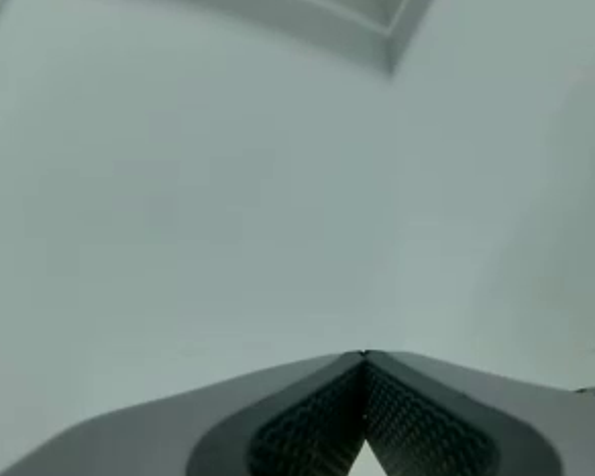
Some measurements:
Operator: Find the depth of the point at column 178, row 354. Report lengths in inches. Digits only.
Robot: 20.2
Operator: The point at column 534, row 74 is how far from the point at column 396, row 47, in inches? Digits only.
Robot: 18.6
Operator: i need the depth for the point at column 310, row 125
Report lengths in inches. Digits only.
Robot: 25.6
Operator: Work out whether the point at column 353, row 27 or the point at column 577, row 135 is the more distant one.
Robot: point at column 353, row 27
Operator: Which one's further back, the point at column 396, row 47 or the point at column 534, row 74?
Robot: point at column 396, row 47
Operator: please estimate depth for the point at column 579, row 70
Report lengths in inches. Digits only.
Robot: 12.8
Operator: Tell me how far it is between the point at column 310, row 125 and the point at column 577, row 135. Report lengths in inches. Digits only.
Robot: 20.6
Operator: How far do you reckon the point at column 353, row 27 is from the point at column 579, row 70, in inches? Digits only.
Robot: 23.4
